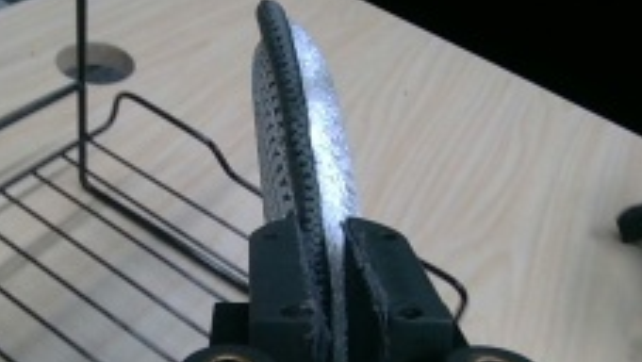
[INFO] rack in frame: yes
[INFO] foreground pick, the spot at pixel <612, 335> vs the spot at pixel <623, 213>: the spot at pixel <612, 335>
